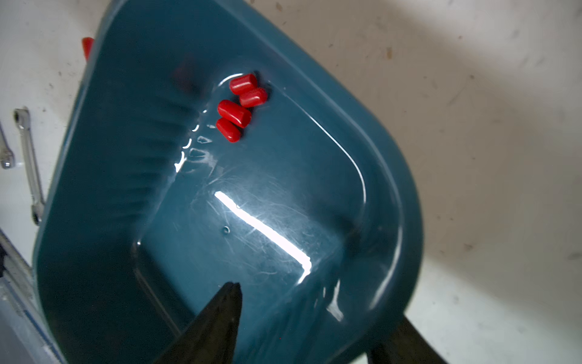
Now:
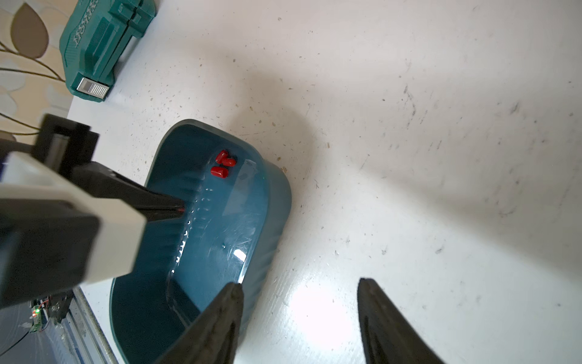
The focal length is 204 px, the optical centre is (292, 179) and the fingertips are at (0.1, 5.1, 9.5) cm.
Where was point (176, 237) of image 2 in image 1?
[148, 192]
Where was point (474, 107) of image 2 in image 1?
out of view
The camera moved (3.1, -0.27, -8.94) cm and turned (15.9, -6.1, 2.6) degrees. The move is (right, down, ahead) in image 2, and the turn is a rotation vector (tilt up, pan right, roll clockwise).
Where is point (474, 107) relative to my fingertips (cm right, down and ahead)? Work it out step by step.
Match in image 1: out of view, so can't triangulate
Depth by eye ~ 15.9 cm
Right of the camera ~ 14.2 cm
Down from the camera ~ -5.2 cm
Offset = (right, down, depth) - fingertips = (14.2, -5.2, 15.9) - (0.1, 5.1, 9.5) = (14.1, -10.3, 6.4) cm
Is that point where the fingertips would close? no
